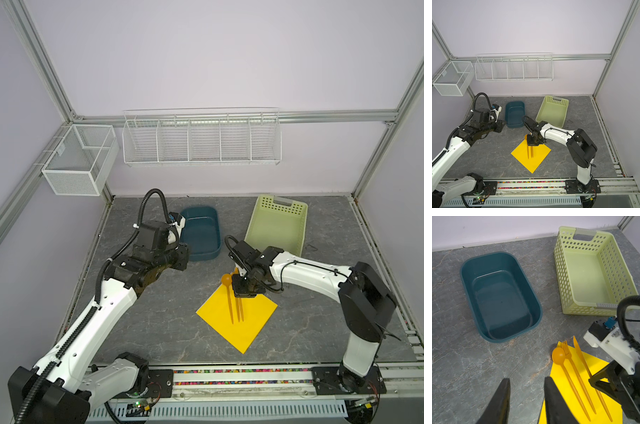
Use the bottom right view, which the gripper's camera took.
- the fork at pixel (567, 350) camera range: 14 inches
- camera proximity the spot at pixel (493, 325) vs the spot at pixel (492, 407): the spot at pixel (492, 407)
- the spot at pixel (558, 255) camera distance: 16 inches
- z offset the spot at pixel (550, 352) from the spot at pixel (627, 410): 6 inches
